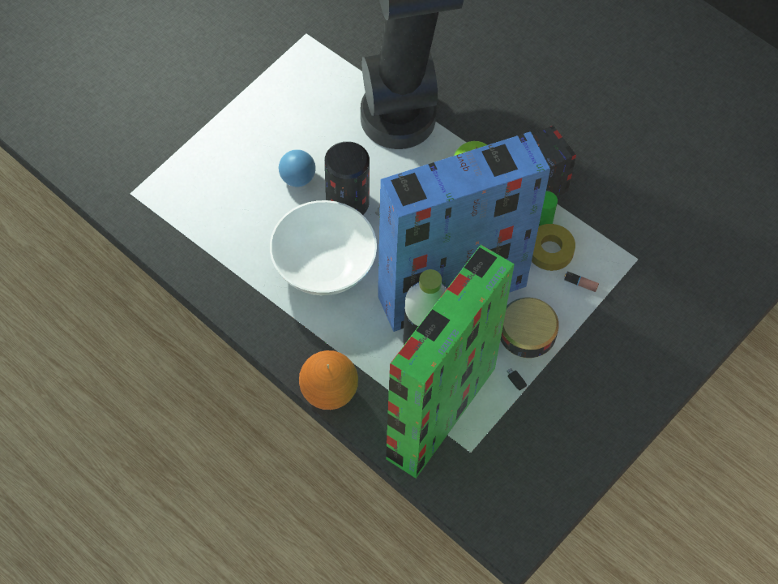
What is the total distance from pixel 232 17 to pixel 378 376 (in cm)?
69.8

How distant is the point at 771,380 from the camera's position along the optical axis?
9.106ft

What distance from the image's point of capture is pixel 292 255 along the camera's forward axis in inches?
84.92

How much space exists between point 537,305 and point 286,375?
1.234 ft

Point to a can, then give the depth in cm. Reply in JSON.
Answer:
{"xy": [348, 175], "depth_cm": 209.5}

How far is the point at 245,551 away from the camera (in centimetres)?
259.3

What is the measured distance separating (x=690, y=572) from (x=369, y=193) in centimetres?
95.3

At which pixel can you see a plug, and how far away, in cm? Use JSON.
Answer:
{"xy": [516, 379], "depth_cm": 206.8}

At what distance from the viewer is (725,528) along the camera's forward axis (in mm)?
2629

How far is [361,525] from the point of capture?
262.0 cm

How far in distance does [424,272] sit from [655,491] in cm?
94.0

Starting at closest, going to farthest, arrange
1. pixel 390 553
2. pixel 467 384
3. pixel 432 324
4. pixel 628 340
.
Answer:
1. pixel 432 324
2. pixel 467 384
3. pixel 628 340
4. pixel 390 553

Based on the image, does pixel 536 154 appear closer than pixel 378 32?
Yes

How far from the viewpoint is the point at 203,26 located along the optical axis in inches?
93.65

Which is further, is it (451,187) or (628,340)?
(628,340)

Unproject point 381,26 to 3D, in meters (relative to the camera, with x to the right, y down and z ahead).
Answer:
(-0.013, -0.437, 2.385)

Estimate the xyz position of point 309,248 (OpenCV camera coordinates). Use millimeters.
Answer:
(-118, -65, 2170)

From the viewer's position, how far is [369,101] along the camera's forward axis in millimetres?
2209

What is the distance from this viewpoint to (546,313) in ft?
6.852
